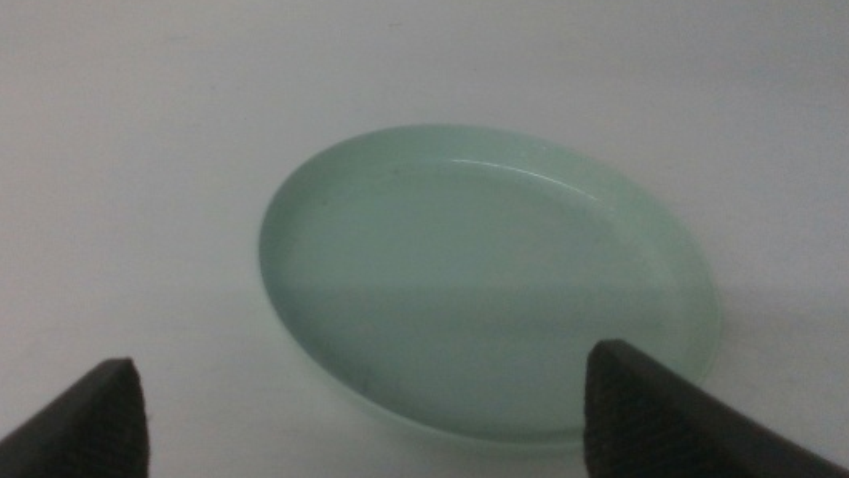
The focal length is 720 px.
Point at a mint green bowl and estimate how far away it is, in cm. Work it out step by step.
Position in the image: (486, 280)
Edge pixels: (260, 238), (718, 330)
Apparent span = √((718 - 260)² + (330 - 238)²) = 467 px
Physical span ≈ 18.1 cm
Distance = focal length · physical span / apparent span = 720 · 18.1 / 467 = 27.9 cm
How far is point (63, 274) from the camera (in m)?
0.29
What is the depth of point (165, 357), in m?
0.26
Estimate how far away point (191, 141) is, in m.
0.38
